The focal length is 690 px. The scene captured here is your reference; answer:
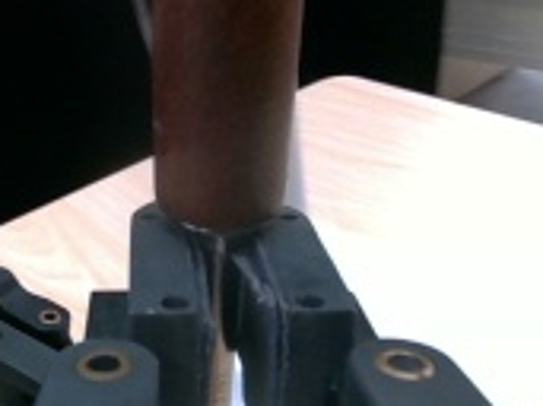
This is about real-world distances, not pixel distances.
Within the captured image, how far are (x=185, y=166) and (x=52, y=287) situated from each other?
36.2 centimetres

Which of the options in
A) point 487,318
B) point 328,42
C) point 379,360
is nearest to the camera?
point 379,360

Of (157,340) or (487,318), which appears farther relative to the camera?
(487,318)

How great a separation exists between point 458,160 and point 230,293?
43.8cm

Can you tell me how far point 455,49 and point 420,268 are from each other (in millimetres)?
1365

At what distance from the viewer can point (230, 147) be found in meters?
0.094

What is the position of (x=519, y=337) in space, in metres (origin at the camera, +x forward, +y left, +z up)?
(0.341, -0.112, -0.063)

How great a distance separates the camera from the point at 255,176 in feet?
0.320

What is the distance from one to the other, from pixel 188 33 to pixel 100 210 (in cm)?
43.7

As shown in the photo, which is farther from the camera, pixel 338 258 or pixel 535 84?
pixel 535 84

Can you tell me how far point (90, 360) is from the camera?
72mm

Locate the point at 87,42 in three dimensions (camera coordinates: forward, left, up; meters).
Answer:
(0.852, 0.234, 0.204)

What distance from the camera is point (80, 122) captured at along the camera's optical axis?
0.878m

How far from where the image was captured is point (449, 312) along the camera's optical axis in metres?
0.360

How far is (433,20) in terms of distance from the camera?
132.7cm

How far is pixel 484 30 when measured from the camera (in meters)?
1.592

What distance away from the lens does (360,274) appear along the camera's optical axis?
39.2cm

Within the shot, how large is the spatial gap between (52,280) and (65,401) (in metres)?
0.393

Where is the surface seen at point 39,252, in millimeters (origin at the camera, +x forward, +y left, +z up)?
(468, 164, -35)

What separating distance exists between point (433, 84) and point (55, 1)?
808 mm

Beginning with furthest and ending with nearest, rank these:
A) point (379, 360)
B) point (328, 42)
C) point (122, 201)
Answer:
1. point (328, 42)
2. point (122, 201)
3. point (379, 360)

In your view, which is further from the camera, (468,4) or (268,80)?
(468,4)

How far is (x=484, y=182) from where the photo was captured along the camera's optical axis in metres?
0.482
